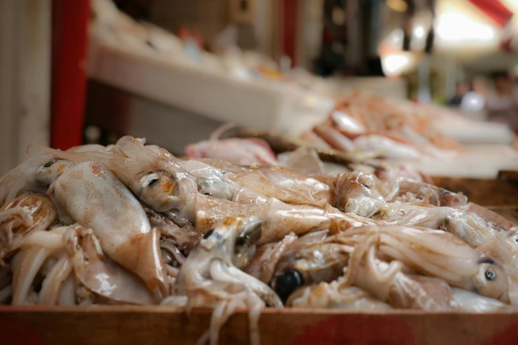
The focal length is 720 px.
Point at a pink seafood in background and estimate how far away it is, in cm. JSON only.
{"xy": [233, 149], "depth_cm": 94.3}
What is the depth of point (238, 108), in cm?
137.1
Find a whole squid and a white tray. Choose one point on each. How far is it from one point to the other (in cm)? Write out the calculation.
Whole squid: pixel (111, 219), depth: about 58.8 cm
White tray: pixel (192, 86), depth: about 142.8 cm
Offset across the image: about 21.1 cm
Depth offset = 142.8 - 58.8 = 84.0 cm
Distance = sqrt(offset across the image^2 + depth offset^2) = sqrt(21.1^2 + 84.0^2) = 86.6 cm
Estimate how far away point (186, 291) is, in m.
0.54
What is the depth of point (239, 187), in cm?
65.2
